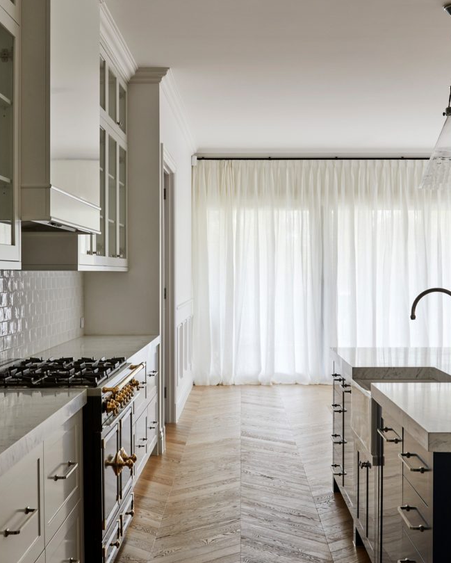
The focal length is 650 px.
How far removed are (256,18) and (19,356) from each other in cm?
222

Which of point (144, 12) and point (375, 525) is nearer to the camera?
point (375, 525)

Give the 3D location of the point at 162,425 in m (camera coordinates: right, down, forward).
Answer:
(-0.46, 1.05, 4.75)

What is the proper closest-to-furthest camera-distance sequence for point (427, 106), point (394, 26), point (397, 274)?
1. point (394, 26)
2. point (427, 106)
3. point (397, 274)

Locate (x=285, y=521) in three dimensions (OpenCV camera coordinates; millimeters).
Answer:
(319, 1265, 3425)

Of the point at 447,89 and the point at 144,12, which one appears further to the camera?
the point at 447,89

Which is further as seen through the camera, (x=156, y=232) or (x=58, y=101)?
(x=156, y=232)

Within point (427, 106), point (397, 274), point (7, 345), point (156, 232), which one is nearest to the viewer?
point (7, 345)

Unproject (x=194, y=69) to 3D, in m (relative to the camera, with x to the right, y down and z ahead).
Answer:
(-0.22, -1.49, 4.54)

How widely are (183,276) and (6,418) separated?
4.29 meters

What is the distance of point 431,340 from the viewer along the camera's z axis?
24.4 feet

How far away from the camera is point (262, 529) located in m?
3.33

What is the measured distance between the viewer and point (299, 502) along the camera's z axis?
3717 millimetres

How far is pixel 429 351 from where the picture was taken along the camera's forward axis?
362 cm

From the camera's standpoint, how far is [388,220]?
7.42m

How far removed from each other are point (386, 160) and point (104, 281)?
4213mm

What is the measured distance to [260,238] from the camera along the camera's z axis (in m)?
7.39

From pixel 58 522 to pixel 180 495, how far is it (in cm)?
174

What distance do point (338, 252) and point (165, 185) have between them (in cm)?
265

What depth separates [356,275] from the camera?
24.3ft

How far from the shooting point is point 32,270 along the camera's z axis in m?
3.17

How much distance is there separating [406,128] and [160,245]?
3180 mm

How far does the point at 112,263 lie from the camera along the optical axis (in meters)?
4.00
